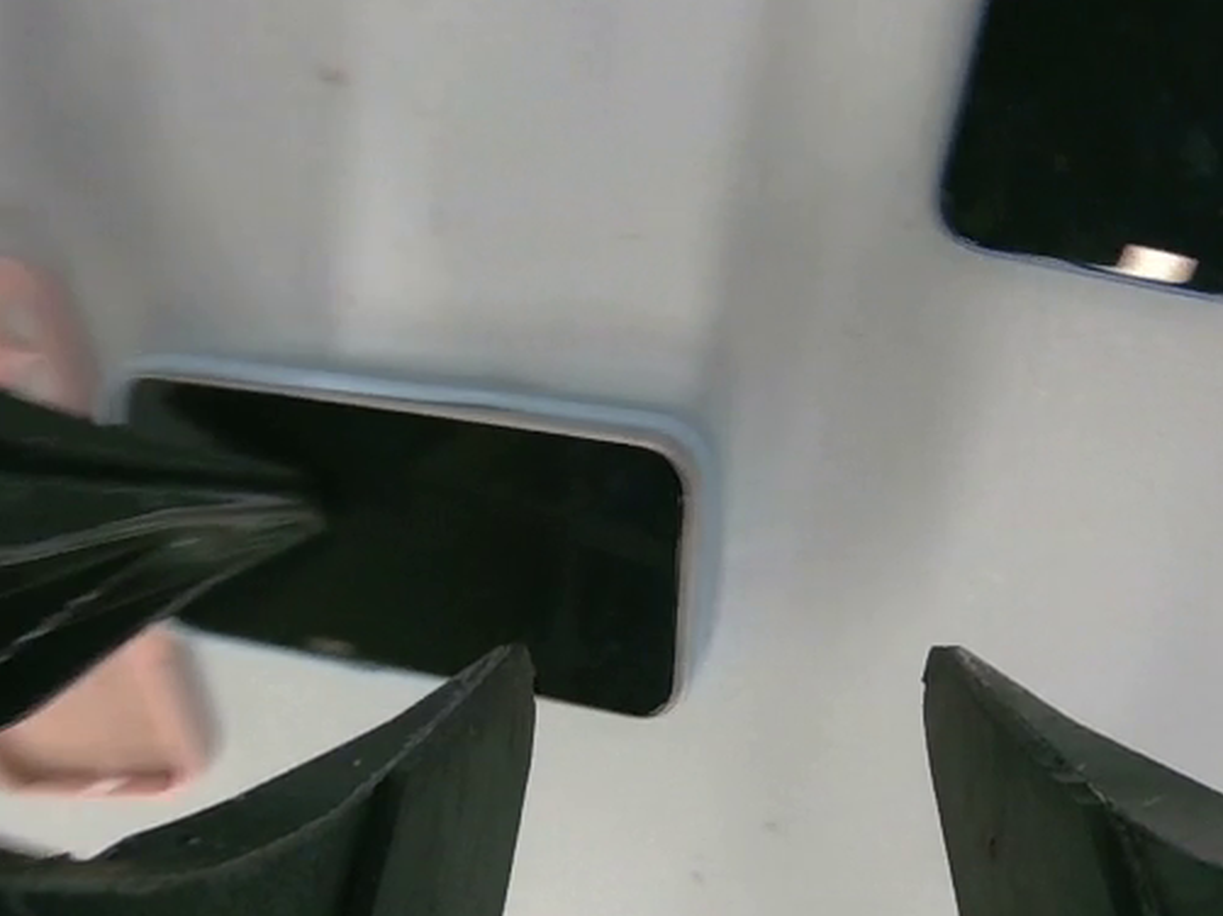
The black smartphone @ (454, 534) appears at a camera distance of 23.1cm.
